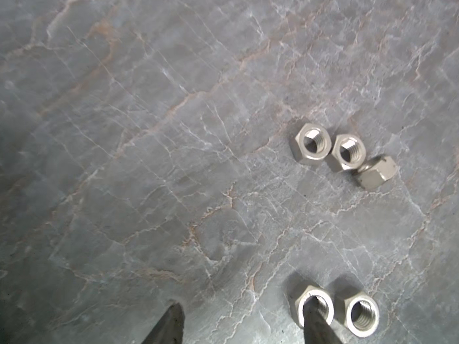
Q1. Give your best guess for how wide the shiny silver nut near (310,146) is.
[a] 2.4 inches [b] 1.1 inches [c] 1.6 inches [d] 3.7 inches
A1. b

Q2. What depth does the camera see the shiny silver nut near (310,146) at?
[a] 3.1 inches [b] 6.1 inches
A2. b

